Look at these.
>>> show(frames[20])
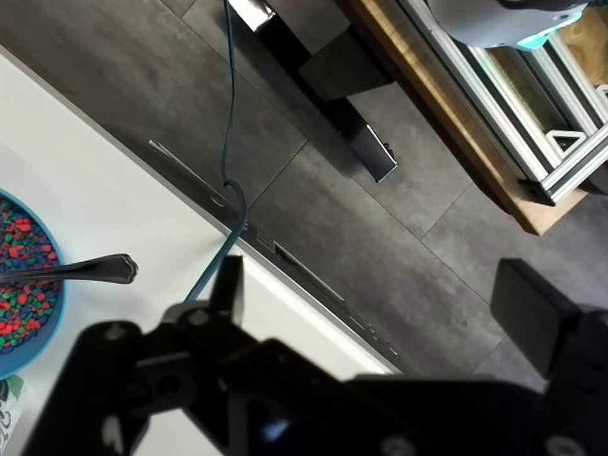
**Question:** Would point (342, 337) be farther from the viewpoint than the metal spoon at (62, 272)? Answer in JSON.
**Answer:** {"estimate": true}

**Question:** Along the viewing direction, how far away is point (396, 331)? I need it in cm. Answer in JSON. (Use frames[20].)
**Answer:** {"estimate_cm": 148}

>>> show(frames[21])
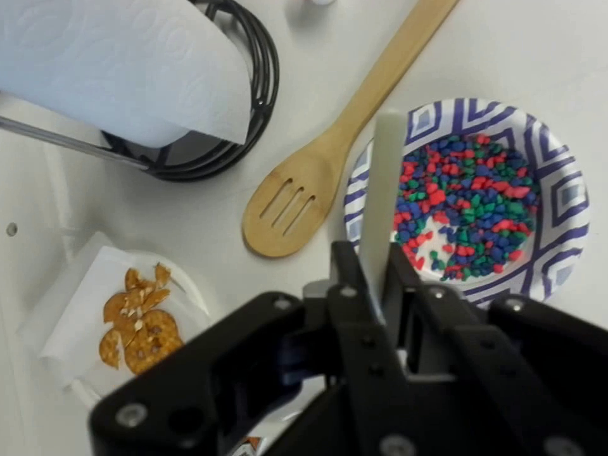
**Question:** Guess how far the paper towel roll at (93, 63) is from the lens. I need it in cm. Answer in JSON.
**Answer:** {"estimate_cm": 22}

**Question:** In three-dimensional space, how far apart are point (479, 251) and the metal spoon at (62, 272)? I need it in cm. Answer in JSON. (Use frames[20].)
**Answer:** {"estimate_cm": 135}

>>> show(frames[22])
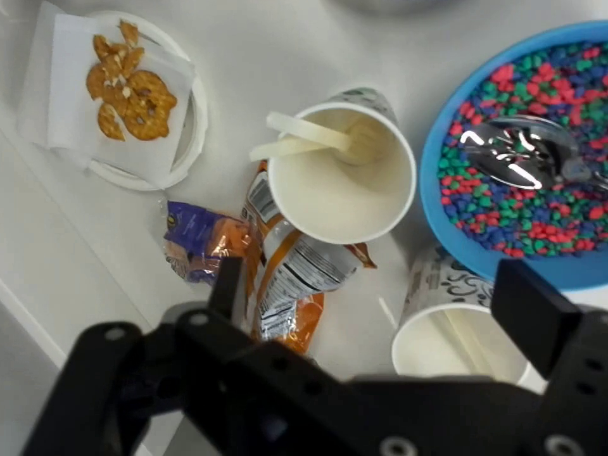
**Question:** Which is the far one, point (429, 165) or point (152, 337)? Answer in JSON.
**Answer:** {"estimate": "point (429, 165)"}

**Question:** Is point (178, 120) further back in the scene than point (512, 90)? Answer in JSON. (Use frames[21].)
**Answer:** {"estimate": false}

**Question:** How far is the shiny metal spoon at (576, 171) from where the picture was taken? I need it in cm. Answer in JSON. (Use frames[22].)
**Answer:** {"estimate_cm": 31}

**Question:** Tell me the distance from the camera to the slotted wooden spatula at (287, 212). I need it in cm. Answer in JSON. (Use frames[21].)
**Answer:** {"estimate_cm": 37}

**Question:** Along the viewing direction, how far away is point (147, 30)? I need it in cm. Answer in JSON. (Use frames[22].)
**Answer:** {"estimate_cm": 36}

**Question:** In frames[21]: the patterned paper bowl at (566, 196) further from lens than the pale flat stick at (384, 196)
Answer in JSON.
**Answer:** {"estimate": true}

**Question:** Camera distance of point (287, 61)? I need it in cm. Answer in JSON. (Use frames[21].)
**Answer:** {"estimate_cm": 39}

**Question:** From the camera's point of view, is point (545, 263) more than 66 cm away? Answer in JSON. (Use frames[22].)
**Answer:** {"estimate": false}

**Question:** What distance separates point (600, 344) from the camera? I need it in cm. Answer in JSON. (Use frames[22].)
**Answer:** {"estimate_cm": 11}

